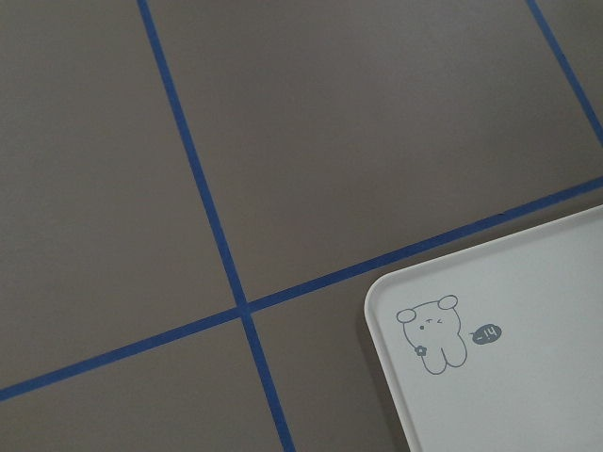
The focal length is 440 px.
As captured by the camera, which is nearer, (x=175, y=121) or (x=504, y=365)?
(x=504, y=365)

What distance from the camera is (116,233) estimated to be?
41.7 centimetres

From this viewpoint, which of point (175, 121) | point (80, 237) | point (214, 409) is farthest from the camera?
point (175, 121)

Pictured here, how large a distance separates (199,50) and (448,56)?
0.263 meters

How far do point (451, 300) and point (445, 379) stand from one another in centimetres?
7.1

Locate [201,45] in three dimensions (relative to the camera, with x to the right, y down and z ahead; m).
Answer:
(-0.106, -0.192, 0.460)

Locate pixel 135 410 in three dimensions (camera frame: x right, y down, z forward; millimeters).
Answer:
(-146, 159, 384)

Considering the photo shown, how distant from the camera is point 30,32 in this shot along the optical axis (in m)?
0.460

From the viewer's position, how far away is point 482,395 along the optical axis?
1.274ft

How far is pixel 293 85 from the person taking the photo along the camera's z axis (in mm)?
452

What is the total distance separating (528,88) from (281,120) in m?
0.260

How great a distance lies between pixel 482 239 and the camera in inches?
16.59

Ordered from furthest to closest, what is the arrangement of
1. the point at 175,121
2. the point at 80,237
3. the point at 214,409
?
the point at 175,121 → the point at 80,237 → the point at 214,409

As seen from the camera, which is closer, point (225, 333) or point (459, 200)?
point (225, 333)

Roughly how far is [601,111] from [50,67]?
1.881 feet

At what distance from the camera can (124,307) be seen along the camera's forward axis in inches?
15.83

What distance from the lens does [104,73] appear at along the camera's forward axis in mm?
451

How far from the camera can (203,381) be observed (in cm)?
39.0

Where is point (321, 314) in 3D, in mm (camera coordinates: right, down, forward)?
(18, 80, 403)

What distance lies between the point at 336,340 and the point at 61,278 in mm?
261

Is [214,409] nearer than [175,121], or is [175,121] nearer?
[214,409]

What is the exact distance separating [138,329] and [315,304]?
0.162 m

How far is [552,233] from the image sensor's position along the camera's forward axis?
1.377ft
